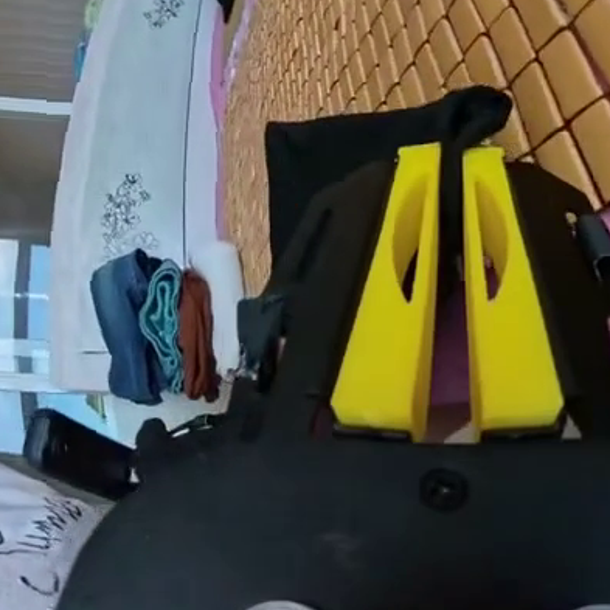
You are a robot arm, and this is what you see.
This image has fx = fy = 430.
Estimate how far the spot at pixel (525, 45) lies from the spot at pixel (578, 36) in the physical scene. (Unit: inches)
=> 1.4 in
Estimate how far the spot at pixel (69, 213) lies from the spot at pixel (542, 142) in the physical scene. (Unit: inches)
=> 61.3 in
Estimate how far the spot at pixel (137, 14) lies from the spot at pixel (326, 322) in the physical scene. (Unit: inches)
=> 79.2 in
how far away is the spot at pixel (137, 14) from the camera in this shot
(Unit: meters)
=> 1.548 m
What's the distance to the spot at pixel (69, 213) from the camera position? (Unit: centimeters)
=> 141.4 cm
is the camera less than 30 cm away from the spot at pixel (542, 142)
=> Yes
